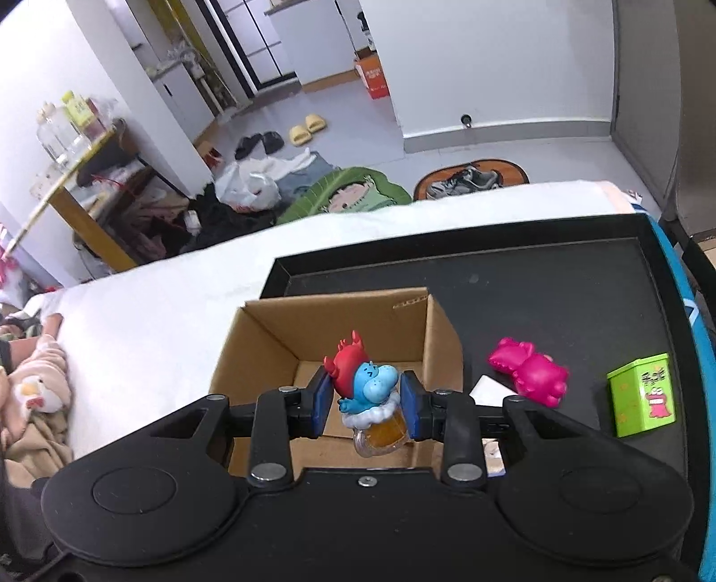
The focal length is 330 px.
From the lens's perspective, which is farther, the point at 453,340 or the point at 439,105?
the point at 439,105

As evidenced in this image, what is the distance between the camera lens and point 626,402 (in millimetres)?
173

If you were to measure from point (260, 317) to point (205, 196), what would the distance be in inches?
61.27

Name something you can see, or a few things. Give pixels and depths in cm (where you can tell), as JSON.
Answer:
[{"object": "black tray", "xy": [559, 286], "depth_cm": 27.6}, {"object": "white card", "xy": [487, 389], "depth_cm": 23.6}, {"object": "pink toy", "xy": [530, 371], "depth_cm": 22.0}, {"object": "cardboard box", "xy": [340, 331]}, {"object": "green tin", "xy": [644, 394], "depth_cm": 16.0}]

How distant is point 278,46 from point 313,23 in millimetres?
754

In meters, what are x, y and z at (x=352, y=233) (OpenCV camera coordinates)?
(-0.019, -0.076, 0.406)

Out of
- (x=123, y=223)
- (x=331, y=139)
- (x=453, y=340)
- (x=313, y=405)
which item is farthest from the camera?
(x=331, y=139)

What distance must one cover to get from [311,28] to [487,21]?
1511 millimetres

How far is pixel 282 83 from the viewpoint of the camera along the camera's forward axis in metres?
2.518

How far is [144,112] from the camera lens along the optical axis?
116.1 cm

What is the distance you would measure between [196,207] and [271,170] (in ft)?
1.392

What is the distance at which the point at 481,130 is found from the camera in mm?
1152

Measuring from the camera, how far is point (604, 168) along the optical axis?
952 mm

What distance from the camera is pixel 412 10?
0.820 meters

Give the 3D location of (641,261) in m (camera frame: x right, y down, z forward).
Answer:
(0.274, -0.034, 0.250)

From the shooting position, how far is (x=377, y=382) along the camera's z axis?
0.415 feet

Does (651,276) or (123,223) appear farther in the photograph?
(123,223)

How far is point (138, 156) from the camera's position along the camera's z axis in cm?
120.8
